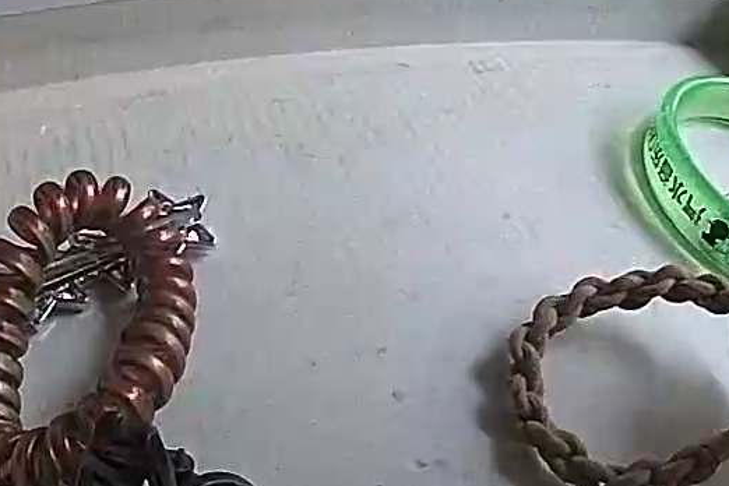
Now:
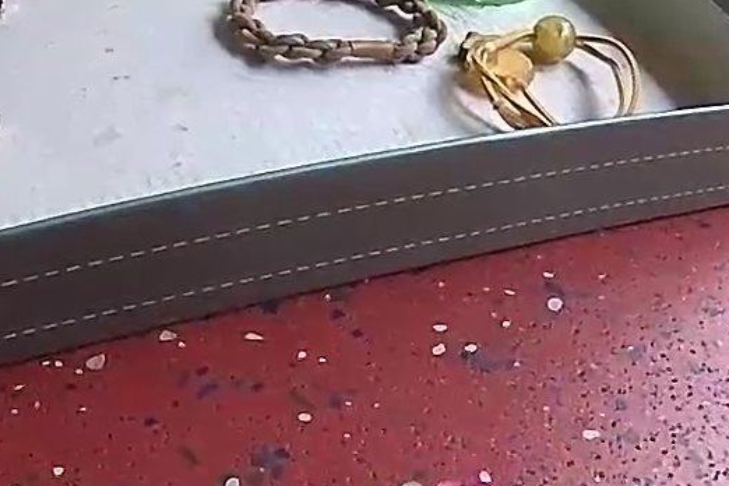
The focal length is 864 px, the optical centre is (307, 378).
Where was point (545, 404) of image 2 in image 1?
out of view
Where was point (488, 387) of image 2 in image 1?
out of view
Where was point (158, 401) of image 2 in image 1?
out of view
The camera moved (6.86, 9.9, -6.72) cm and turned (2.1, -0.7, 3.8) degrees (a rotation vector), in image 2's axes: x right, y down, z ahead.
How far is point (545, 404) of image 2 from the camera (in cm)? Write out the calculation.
Same point in image 1: out of view, so can't triangulate
Estimated depth: about 16.9 cm
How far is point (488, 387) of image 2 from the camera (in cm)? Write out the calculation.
Same point in image 1: out of view, so can't triangulate
Estimated depth: about 17.0 cm
